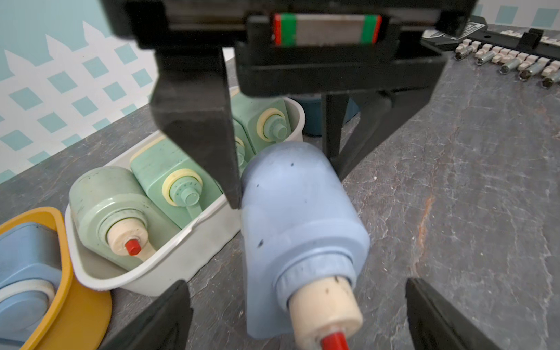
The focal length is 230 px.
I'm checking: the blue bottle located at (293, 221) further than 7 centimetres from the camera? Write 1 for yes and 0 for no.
1
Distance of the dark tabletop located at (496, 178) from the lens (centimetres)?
21.4 centimetres.
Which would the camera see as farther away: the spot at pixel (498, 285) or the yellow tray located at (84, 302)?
The yellow tray located at (84, 302).
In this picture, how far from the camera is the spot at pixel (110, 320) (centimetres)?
22.2 centimetres.
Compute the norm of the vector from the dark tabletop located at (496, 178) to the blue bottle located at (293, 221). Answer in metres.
0.245 metres.
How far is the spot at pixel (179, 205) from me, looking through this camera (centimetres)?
22.2 centimetres.
